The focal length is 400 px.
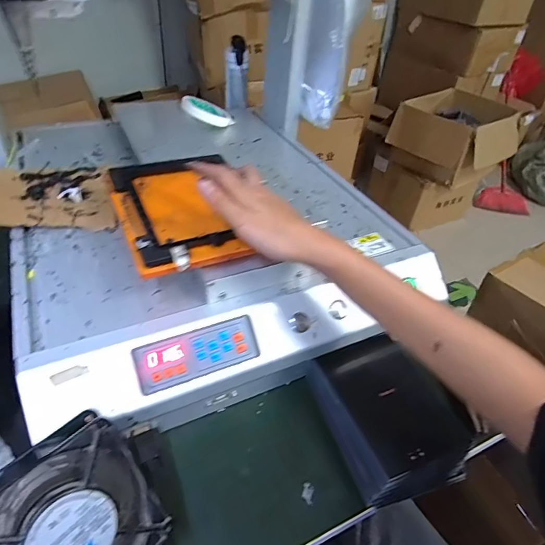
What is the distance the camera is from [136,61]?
2.038 metres

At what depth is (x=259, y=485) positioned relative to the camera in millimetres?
397

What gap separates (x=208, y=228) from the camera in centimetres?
41.1

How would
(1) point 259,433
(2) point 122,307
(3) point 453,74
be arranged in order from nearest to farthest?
(2) point 122,307 < (1) point 259,433 < (3) point 453,74

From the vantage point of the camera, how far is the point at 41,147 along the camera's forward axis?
0.631 metres

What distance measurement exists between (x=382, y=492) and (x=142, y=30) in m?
2.210

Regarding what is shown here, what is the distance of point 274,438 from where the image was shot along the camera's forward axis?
427mm

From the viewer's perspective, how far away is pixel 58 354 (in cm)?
34.6

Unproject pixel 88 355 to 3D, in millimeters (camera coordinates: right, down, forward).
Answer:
(-160, 72, 349)

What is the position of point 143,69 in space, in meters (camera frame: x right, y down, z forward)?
(-0.664, -1.048, 2.067)

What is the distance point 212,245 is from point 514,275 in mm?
929

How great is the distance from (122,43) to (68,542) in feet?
7.258

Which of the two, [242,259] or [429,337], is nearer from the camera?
[429,337]

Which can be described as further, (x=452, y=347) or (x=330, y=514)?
(x=330, y=514)

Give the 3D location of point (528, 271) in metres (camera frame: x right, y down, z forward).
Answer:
(0.650, -0.002, 1.021)

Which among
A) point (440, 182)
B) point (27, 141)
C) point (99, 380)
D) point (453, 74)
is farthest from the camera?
point (453, 74)

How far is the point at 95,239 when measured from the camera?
1.526 ft

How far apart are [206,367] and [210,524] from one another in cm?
14.1

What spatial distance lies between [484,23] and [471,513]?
2351mm

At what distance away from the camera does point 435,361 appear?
1.108 feet

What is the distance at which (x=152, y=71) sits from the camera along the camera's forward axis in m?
2.084

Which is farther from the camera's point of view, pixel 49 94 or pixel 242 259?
pixel 49 94

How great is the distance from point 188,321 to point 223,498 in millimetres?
172
